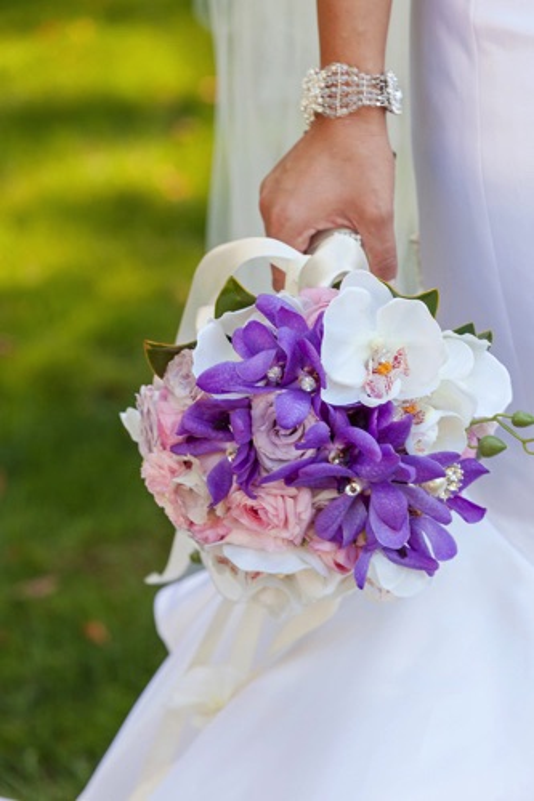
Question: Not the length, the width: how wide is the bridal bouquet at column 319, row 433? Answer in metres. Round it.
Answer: 0.2 m

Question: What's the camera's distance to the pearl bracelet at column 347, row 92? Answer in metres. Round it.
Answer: 1.5 m

